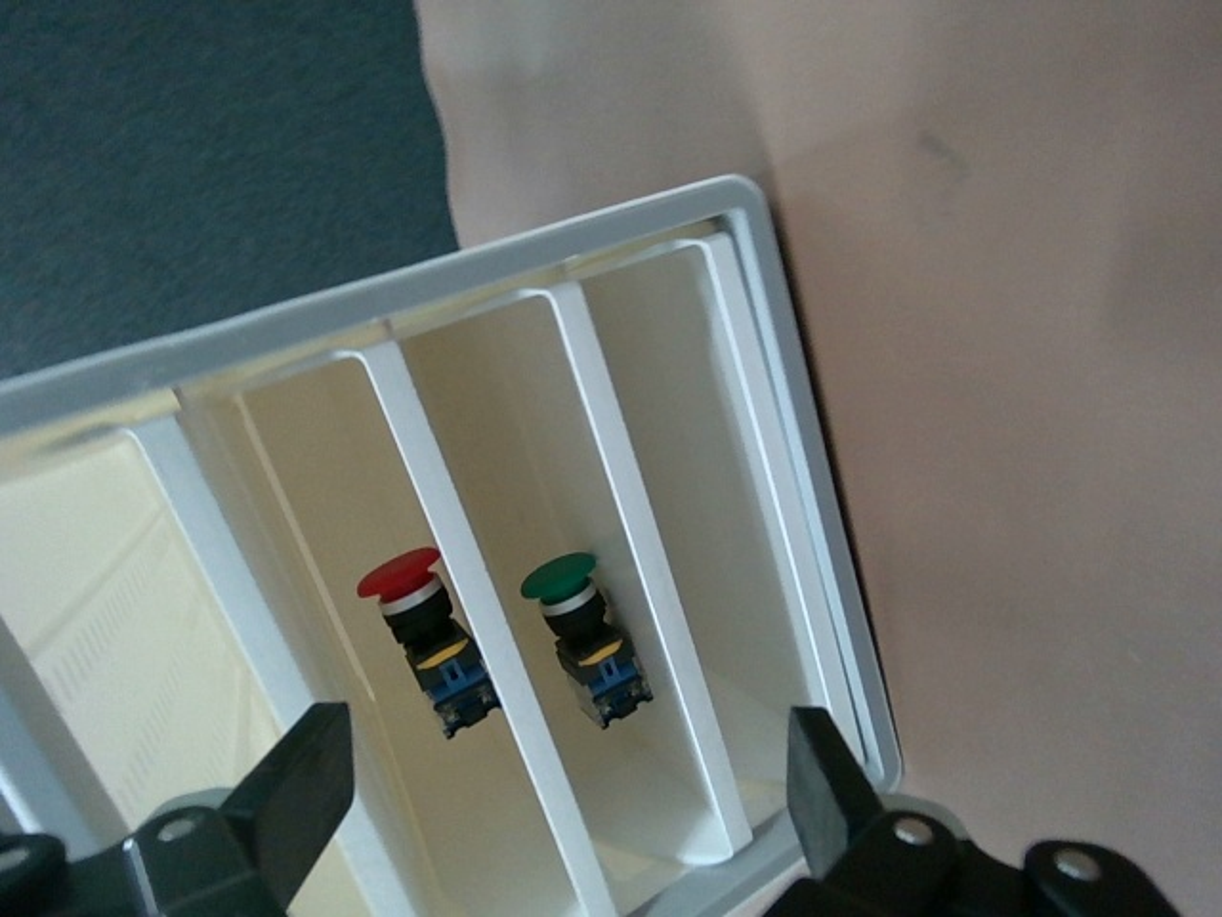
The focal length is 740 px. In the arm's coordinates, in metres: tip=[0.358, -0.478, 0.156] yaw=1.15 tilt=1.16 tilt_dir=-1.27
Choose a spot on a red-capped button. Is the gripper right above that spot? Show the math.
Red-capped button: pixel (422, 631)
Going straight down, the gripper lands at: (1037, 480)
Error right in the image ≈ -0.126 m
Error up in the image ≈ -0.101 m
Image right, in the arm's axes = (cos(yaw), sin(yaw)) = (cos(1.15), sin(1.15)) = (0.408, 0.913)
Image up, in the arm's axes = (-sin(yaw), cos(yaw)) = (-0.913, 0.408)
Move = error right × image right + error up × image up = -0.126 × (0.408, 0.913) + (-0.101) × (-0.913, 0.408) = (0.041, -0.156) m
Target = tip + move = (0.358, -0.478) + (0.041, -0.156) = (0.399, -0.634) m
Distance to move = √(0.041² + (-0.156)²) = 0.161 m
Lined up (within 0.02 m)? 0.161 ≥ 0.02, so no
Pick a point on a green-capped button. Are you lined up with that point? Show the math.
Green-capped button: pixel (581, 631)
Going straight down, the gripper lands at: (1037, 480)
Error right in the image ≈ -0.111 m
Error up in the image ≈ -0.134 m
Image right, in the arm's axes = (cos(yaw), sin(yaw)) = (cos(1.15), sin(1.15)) = (0.408, 0.913)
Image up, in the arm's axes = (-sin(yaw), cos(yaw)) = (-0.913, 0.408)
Move = error right × image right + error up × image up = -0.111 × (0.408, 0.913) + (-0.134) × (-0.913, 0.408) = (0.077, -0.156) m
Target = tip + move = (0.358, -0.478) + (0.077, -0.156) = (0.435, -0.634) m
Distance to move = √(0.077² + (-0.156)²) = 0.174 m
Lined up (within 0.02 m)? 0.174 ≥ 0.02, so no
